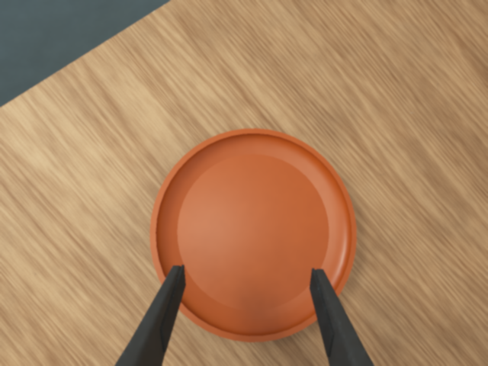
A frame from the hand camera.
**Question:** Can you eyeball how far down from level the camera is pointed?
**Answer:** 78°.

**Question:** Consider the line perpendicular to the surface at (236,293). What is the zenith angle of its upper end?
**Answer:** 0°.

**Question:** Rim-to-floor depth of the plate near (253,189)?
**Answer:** 0.9 centimetres.

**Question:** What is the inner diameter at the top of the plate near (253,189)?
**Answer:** 12.8 centimetres.

